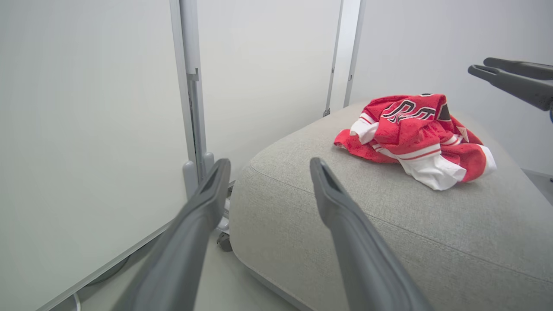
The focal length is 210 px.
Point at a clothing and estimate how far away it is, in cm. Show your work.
Location: (414, 134)
Edges: (407, 173), (441, 94)
Apparent size = √((441 − 407)² + (173 − 94)²) = 86 px
True size ≈ 13.8 cm
Depth = focal length × true size / apparent size = 210 × 13.8 / 86 = 33.7 cm
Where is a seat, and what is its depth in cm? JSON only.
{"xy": [288, 230], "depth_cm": 35.9}
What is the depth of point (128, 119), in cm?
46.0
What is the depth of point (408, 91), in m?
1.135
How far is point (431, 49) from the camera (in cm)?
100.3
